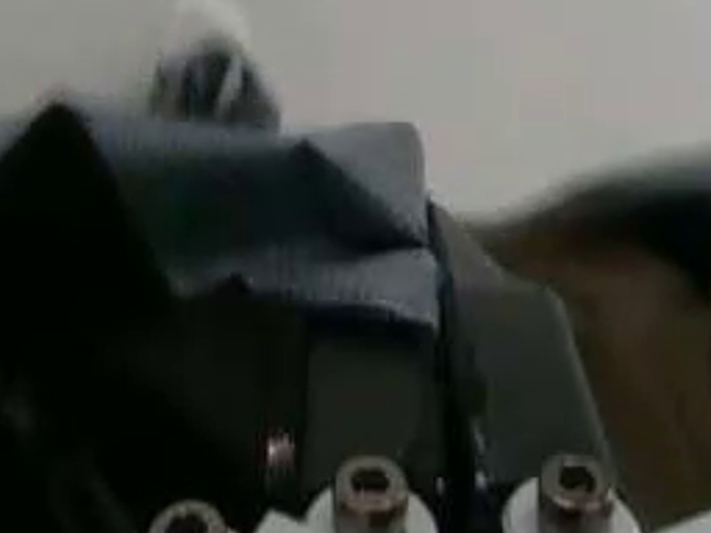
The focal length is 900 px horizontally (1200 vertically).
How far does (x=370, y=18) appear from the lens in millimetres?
603

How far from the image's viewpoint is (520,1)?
70.7cm

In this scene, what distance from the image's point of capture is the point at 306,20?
0.567 meters

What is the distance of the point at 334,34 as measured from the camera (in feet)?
1.915

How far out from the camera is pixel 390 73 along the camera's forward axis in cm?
61.9

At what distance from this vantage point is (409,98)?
0.634m

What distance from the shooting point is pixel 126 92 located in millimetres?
489

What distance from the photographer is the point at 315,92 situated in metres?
0.577

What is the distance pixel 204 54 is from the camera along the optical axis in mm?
494
